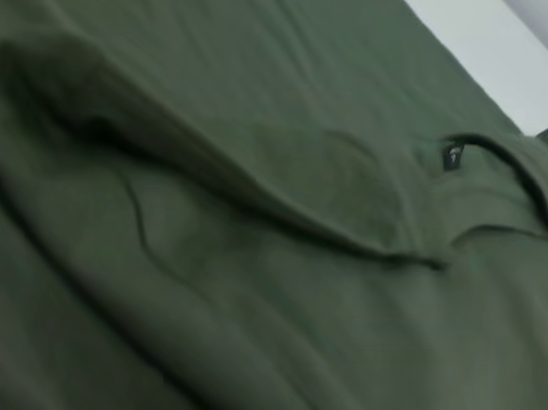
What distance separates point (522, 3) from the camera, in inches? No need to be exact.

around 39in

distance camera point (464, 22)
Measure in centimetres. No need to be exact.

around 78cm

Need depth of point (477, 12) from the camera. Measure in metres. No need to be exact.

around 0.85m

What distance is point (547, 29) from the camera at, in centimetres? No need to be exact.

around 99cm

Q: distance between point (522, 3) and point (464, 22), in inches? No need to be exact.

around 10in

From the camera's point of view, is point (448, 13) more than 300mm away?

yes

